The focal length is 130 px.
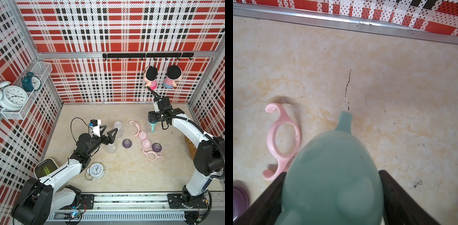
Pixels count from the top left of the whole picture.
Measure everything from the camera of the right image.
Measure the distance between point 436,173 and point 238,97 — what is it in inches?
18.32

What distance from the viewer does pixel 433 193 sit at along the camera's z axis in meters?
0.280

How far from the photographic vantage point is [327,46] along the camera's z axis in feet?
1.048

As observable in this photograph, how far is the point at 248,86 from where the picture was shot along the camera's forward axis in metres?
0.275

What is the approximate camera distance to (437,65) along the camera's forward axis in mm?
345

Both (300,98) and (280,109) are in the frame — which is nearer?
(280,109)

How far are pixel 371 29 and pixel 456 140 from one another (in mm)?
325

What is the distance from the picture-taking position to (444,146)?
0.304 meters

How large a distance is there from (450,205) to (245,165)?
42.4cm

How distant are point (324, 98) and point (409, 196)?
0.801 feet

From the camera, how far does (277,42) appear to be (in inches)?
12.04

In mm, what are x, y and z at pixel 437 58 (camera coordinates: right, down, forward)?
(232, -128, 350)

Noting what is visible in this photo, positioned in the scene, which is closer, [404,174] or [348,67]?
[404,174]

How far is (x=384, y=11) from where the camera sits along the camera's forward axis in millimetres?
351

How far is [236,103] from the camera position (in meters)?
0.264

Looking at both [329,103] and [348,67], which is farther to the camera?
[348,67]

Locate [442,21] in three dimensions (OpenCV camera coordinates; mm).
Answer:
(250, -222, 357)
